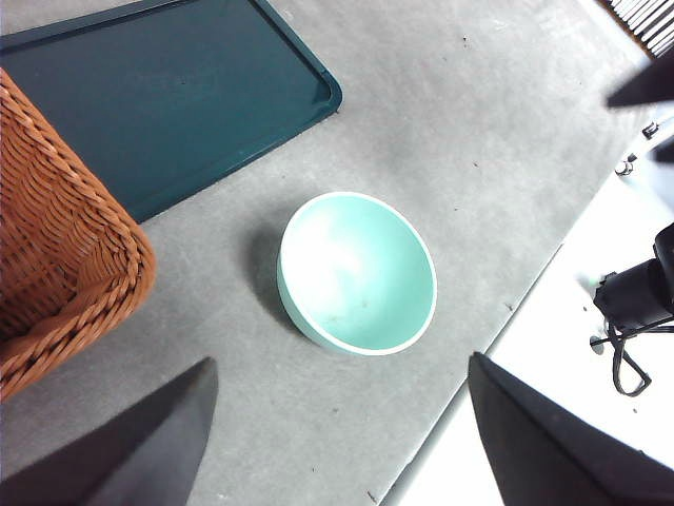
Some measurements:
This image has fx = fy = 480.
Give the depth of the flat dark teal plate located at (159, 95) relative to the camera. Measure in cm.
About 37.5cm.
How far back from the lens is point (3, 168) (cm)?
About 27.7cm.
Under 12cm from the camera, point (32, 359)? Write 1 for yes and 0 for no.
0
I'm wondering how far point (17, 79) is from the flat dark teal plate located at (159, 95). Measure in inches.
About 3.7in.
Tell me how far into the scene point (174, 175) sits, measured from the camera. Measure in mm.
About 353mm.
